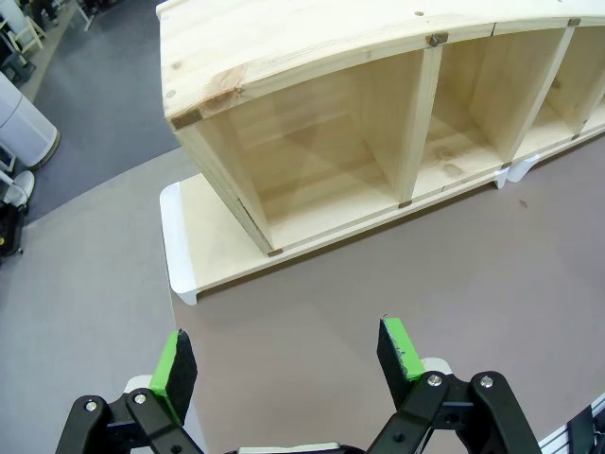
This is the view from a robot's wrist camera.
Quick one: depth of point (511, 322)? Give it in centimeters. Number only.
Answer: 42
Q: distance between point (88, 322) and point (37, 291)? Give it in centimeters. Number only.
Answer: 36
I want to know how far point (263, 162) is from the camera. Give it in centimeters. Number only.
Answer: 52
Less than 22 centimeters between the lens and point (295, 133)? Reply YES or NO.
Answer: NO
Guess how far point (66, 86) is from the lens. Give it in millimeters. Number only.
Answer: 1878
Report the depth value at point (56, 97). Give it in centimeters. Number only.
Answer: 185
